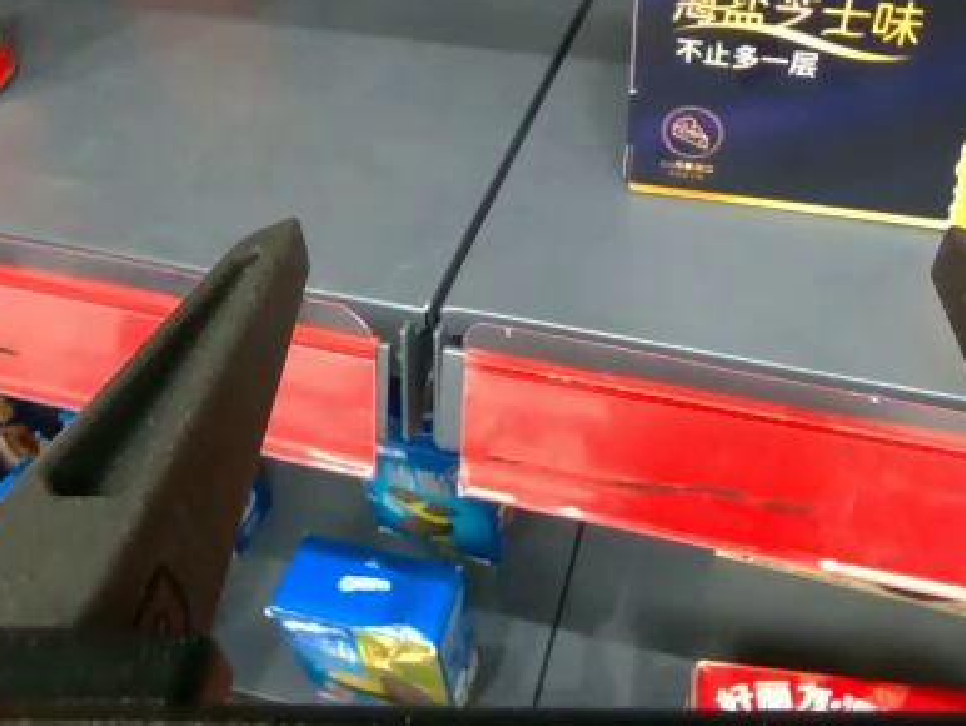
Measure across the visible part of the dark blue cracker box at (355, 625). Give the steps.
Physical size ≈ 12.3 cm
Edge pixels: (269, 608), (473, 650)
Apparent size = √((473 - 269)² + (650 - 608)²) = 208 px
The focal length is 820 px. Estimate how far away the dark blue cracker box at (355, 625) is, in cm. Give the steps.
Depth = focal length × physical size / apparent size = 820 × 12.3 / 208 = 48.5 cm
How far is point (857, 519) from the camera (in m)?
0.20
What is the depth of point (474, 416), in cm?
21.4
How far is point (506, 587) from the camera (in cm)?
58.3
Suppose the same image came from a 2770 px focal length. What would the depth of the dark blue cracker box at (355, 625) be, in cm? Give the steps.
Depth = focal length × physical size / apparent size = 2770 × 12.3 / 208 = 163.8 cm
